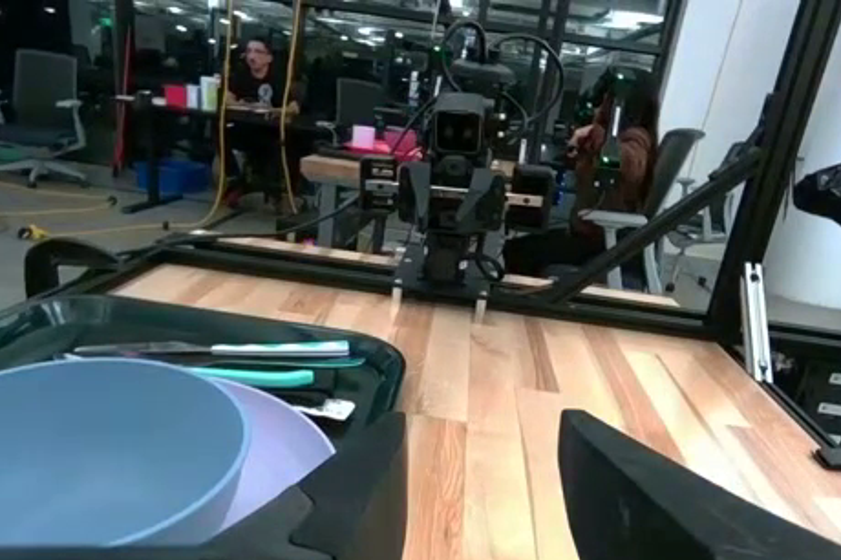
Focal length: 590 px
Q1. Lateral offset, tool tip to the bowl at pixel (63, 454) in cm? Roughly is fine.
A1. 21 centimetres to the left.

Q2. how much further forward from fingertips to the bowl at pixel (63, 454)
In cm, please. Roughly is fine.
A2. Roughly 17 centimetres.

